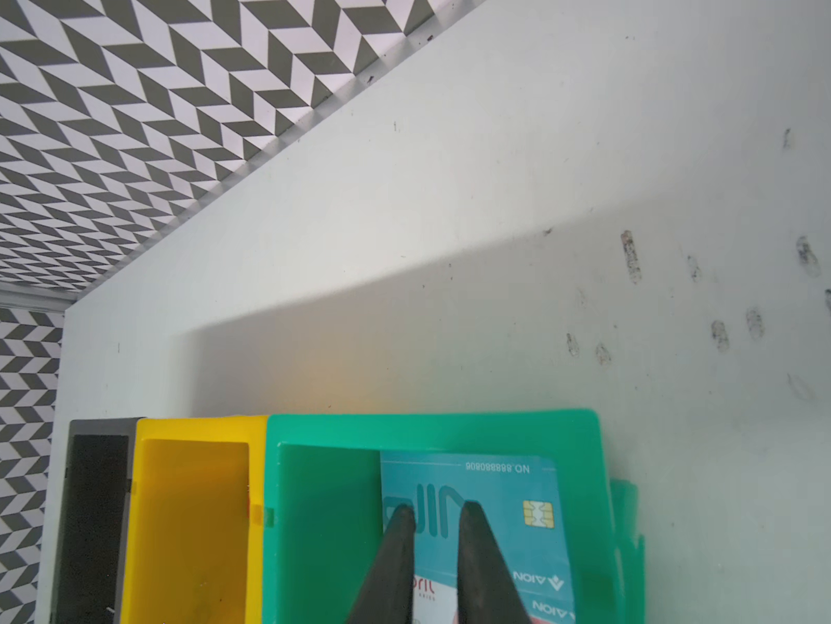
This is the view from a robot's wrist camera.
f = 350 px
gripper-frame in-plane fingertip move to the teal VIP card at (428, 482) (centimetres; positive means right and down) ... [+0.7, +4.4]
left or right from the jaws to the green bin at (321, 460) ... left
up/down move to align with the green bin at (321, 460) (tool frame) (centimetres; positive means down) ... +2.3
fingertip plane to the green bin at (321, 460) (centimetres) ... 4.1
